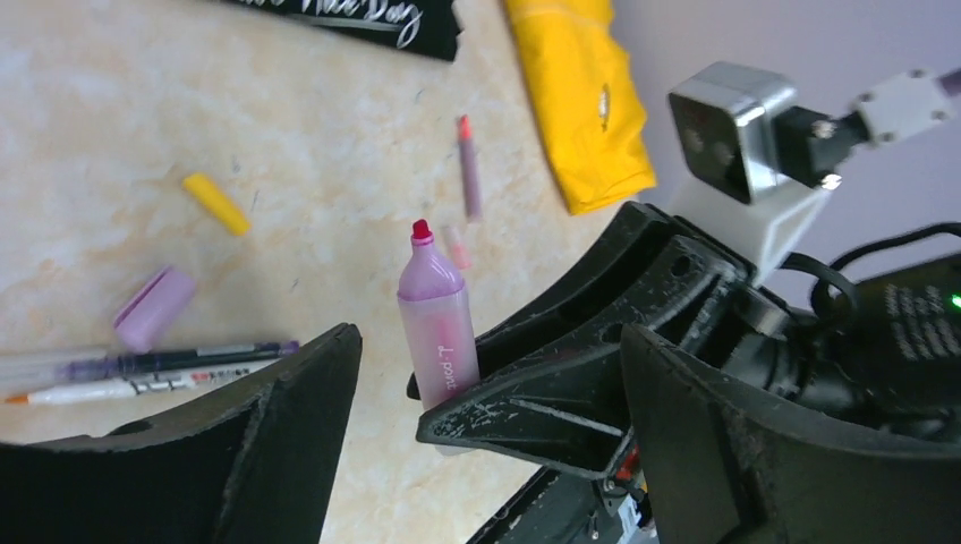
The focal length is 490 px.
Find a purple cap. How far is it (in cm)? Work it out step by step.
Position in the image: (154, 306)
Opposite edges: (136, 293), (172, 323)
Apparent span = sqrt((172 - 136)^2 + (323 - 293)^2) = 47 px
Real span ≈ 2.2 cm
Distance from the camera = focal length * real span / apparent span = 490 * 2.2 / 47 = 22.9 cm
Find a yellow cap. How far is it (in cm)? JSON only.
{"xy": [202, 187], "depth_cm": 27.4}
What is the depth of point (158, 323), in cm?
23.7
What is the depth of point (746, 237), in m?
0.176
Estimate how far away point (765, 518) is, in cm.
7.0
